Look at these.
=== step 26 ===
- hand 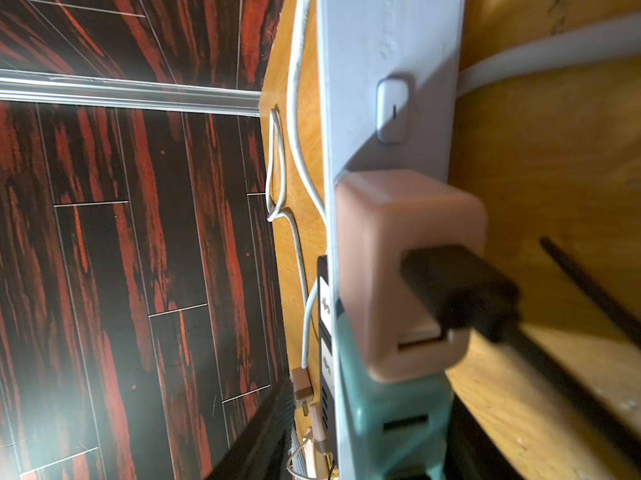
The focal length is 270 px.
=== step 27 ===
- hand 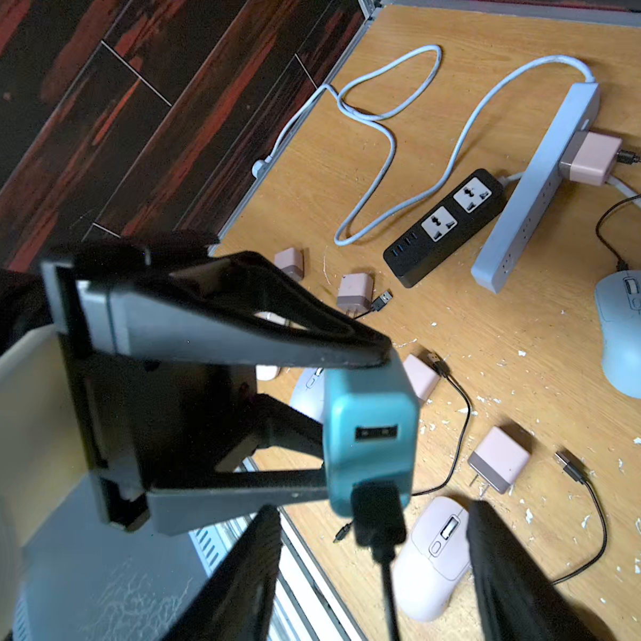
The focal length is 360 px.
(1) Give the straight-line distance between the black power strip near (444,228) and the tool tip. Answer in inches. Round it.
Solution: 15 inches
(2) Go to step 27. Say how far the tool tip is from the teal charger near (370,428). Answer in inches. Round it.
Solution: 1 inch
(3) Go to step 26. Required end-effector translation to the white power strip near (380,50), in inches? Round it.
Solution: 0 inches to the right; 4 inches up; 1 inch forward
